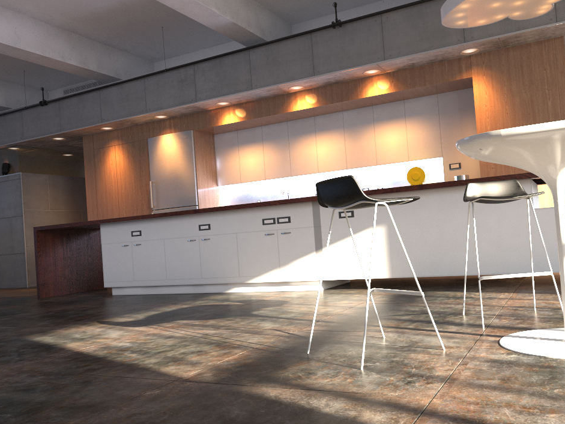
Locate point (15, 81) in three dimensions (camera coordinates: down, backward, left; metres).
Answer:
(-2.53, -10.65, 5.15)

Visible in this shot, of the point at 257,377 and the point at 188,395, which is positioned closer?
the point at 188,395

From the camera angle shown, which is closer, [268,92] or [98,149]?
[268,92]

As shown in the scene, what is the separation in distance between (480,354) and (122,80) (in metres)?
7.92

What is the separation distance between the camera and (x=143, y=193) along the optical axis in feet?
30.8

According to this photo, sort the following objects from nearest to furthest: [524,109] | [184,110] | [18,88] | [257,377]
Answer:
[257,377] → [524,109] → [184,110] → [18,88]

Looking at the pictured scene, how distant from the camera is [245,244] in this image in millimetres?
5838

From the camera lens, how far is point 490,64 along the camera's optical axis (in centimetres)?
658

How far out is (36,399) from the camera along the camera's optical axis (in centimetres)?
217

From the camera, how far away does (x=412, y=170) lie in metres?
7.38

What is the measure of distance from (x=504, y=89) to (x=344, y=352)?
5146 millimetres

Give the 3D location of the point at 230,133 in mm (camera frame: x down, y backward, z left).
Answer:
(-1348, -9171, 889)

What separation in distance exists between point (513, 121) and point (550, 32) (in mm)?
1068

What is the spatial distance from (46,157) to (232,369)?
9.82m

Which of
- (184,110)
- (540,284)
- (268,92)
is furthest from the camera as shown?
(184,110)

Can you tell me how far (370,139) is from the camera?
7927mm

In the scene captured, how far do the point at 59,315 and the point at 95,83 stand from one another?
23.1ft

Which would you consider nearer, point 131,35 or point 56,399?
point 56,399

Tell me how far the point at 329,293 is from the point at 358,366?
2.86m

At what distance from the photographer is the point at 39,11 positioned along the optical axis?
768 cm

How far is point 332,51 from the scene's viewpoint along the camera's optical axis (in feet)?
23.3

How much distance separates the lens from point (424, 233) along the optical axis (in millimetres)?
4875

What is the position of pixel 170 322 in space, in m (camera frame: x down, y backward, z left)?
(0.83, -4.01, 0.83)
